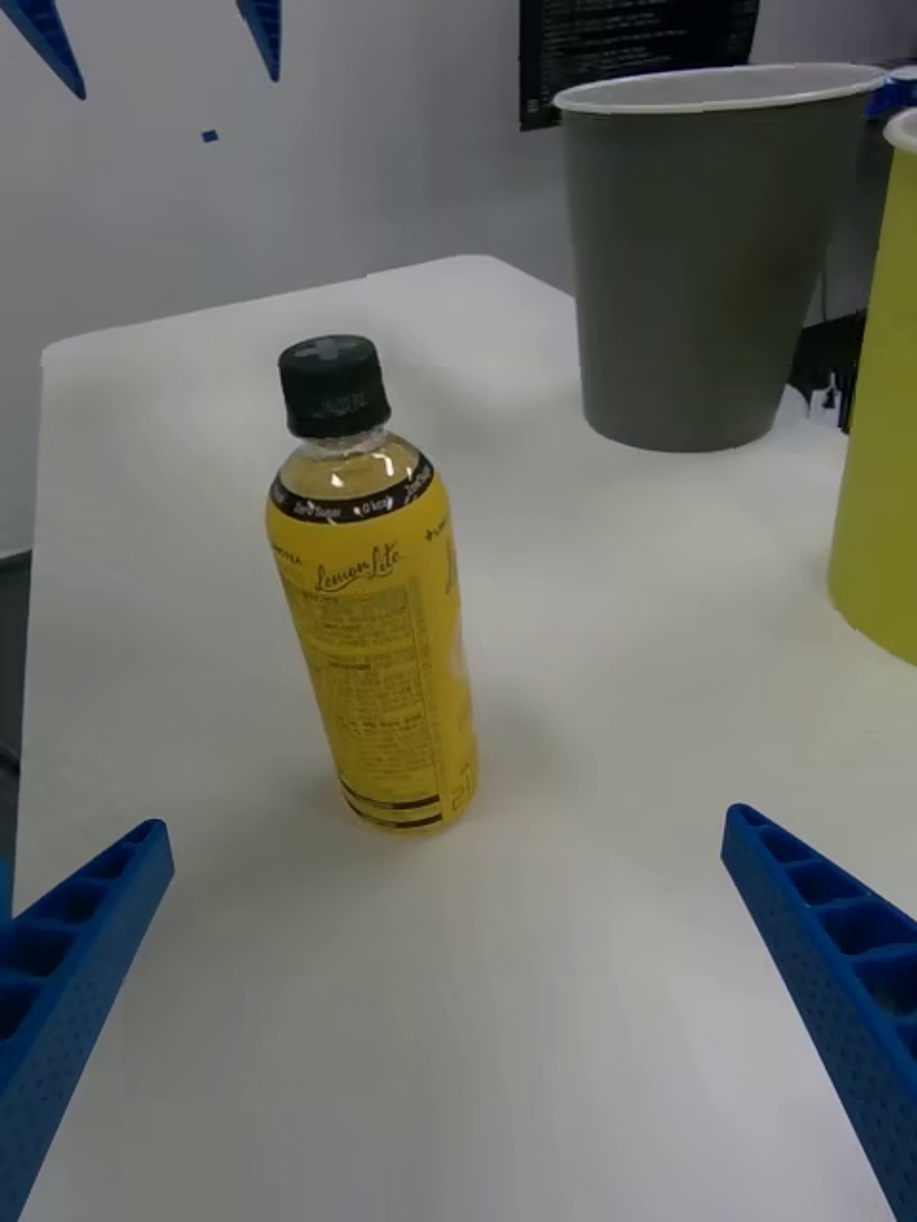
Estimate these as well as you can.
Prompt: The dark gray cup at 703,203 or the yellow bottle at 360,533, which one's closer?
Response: The yellow bottle.

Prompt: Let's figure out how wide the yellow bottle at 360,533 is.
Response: 0.058 metres.

